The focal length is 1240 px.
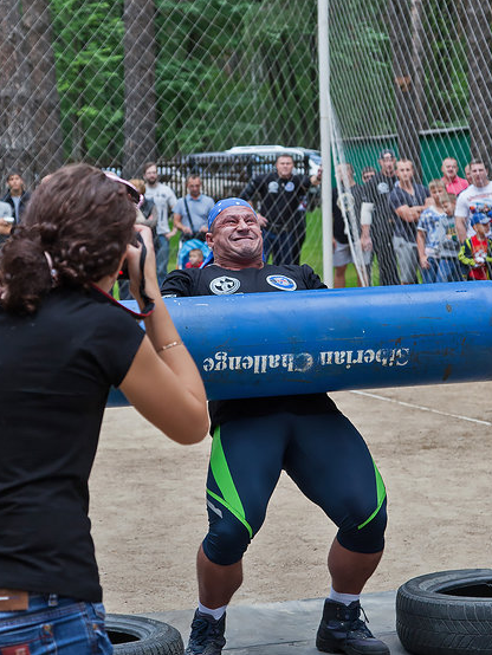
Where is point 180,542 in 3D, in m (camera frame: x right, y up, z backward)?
(-0.31, -1.01, -5.89)

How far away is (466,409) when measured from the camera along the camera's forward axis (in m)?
9.51

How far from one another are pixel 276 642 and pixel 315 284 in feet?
4.16

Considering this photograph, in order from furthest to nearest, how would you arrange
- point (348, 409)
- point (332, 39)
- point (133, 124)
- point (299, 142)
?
point (299, 142), point (133, 124), point (332, 39), point (348, 409)

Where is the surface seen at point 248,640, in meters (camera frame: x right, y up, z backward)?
(0.01, -1.10, -4.40)

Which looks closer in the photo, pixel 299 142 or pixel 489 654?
pixel 489 654

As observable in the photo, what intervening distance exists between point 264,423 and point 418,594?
819mm

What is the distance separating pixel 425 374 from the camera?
3.92 m

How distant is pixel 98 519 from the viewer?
6332 millimetres

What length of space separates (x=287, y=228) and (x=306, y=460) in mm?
10795

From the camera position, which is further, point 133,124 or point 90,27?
point 90,27

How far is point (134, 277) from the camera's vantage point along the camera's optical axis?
221 cm

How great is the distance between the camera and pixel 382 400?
10178 millimetres

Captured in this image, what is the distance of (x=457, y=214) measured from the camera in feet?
40.8

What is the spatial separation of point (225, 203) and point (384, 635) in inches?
64.4

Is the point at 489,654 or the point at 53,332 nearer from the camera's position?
the point at 53,332

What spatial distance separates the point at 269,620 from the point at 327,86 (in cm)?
821

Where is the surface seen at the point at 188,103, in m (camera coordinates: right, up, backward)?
(-1.02, 3.99, -22.12)

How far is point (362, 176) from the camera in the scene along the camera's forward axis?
45.0 ft

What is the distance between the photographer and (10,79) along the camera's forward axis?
17145mm

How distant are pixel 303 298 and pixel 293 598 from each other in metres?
1.64

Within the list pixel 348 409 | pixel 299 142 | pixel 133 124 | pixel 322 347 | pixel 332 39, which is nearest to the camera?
pixel 322 347

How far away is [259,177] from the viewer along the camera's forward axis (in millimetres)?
14703
